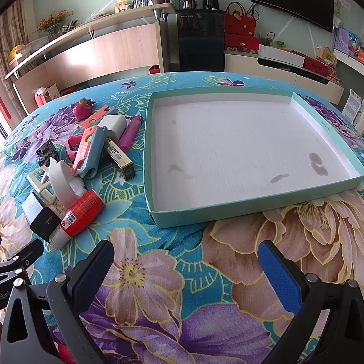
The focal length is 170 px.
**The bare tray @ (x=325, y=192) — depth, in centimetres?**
Approx. 14.3 cm

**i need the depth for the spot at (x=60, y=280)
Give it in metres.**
Approx. 0.058 m

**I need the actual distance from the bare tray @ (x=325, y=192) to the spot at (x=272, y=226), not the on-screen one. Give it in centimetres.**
Approx. 8.2 cm

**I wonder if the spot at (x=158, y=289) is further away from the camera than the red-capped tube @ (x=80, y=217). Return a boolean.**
False

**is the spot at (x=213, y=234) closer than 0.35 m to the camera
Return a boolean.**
True

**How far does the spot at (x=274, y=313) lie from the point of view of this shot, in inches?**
Approx. 3.7 in

